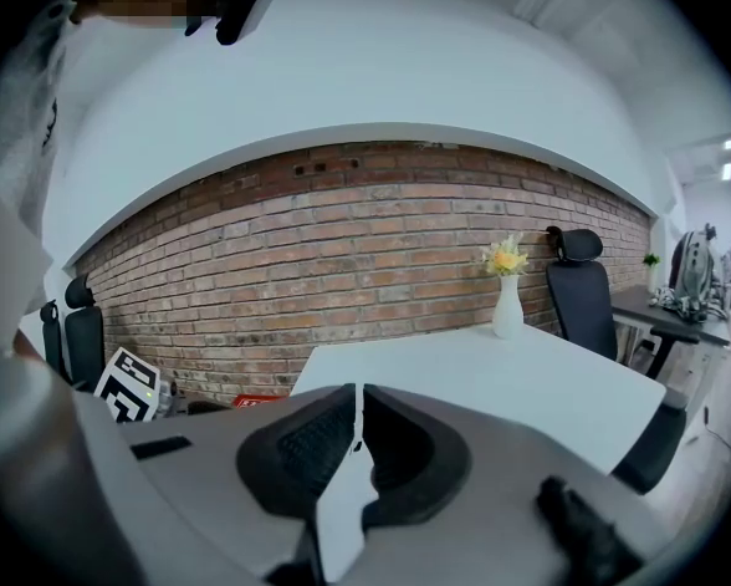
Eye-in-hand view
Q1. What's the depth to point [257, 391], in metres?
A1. Roughly 0.685 m.

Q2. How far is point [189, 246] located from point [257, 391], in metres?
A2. About 0.681 m.

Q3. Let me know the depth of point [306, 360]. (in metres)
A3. That's 0.670 m.

